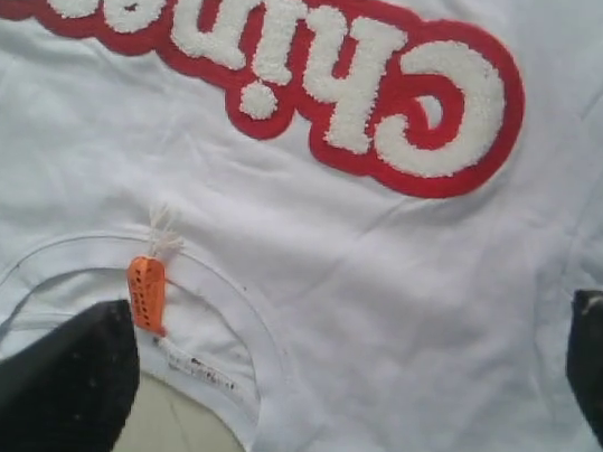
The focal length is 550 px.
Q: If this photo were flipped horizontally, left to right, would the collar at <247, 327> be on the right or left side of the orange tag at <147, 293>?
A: left
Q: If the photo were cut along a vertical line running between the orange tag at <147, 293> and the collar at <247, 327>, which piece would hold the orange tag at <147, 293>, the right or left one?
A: left
